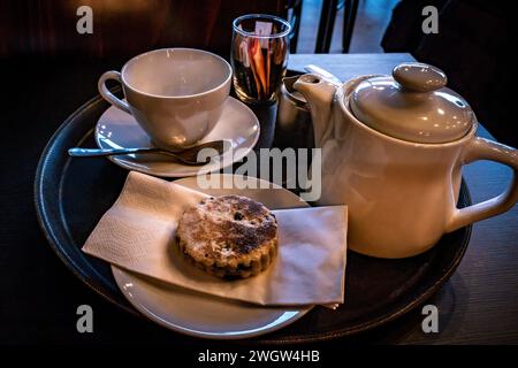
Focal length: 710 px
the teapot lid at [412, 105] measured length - 9 centimeters.
